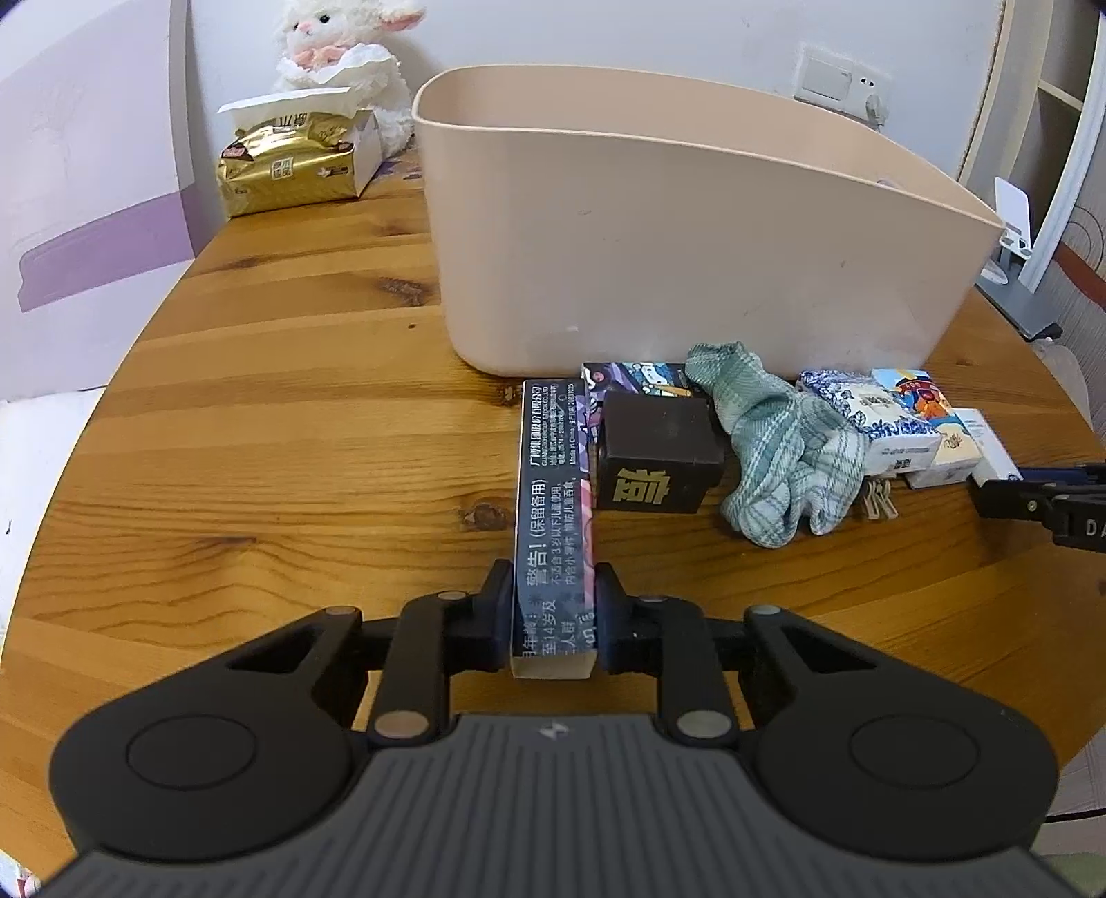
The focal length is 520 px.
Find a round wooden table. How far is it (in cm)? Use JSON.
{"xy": [276, 387], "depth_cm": 23.1}
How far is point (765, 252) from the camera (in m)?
0.172
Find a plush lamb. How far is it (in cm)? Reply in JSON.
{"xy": [346, 63], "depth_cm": 36.0}
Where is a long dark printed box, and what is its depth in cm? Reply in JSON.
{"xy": [553, 512], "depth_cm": 15.2}
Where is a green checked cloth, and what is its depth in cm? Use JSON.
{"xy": [782, 449], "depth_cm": 16.2}
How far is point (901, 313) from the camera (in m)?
0.203
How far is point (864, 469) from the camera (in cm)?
18.2
